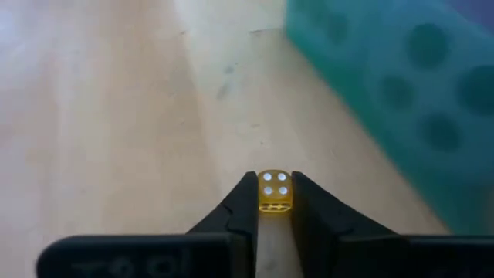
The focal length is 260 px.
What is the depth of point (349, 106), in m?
0.143
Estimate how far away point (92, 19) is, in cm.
17.9
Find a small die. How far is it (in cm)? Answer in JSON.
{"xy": [275, 178], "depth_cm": 10.5}
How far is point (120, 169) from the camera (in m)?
0.119
